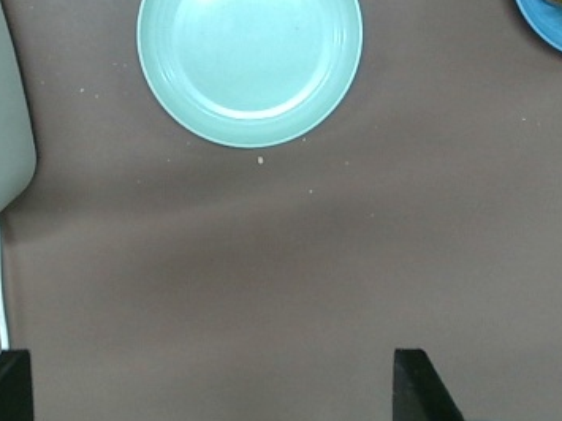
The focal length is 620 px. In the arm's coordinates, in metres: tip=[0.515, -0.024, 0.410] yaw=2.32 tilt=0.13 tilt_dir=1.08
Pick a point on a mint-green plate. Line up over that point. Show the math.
Mint-green plate: at (250, 30)
Going straight down, the gripper lands at: (223, 103)
Error right in the picture ≈ 0.027 m
Error up in the picture ≈ 0.066 m
Picture right, in the arm's axes = (cos(yaw), sin(yaw)) = (cos(2.32), sin(2.32)) = (-0.681, 0.732)
Picture up, in the arm's axes = (-sin(yaw), cos(yaw)) = (-0.732, -0.681)
Move = error right · picture right + error up · picture up = 0.027 · (-0.681, 0.732) + 0.066 · (-0.732, -0.681) = (-0.067, -0.025) m
Goal = tip + move = (0.515, -0.024) + (-0.067, -0.025) = (0.448, -0.049) m
Distance to move = √((-0.067)² + (-0.025)²) = 0.072 m
Already lined up (within 0.02 m)? 0.072 ≥ 0.02, so no
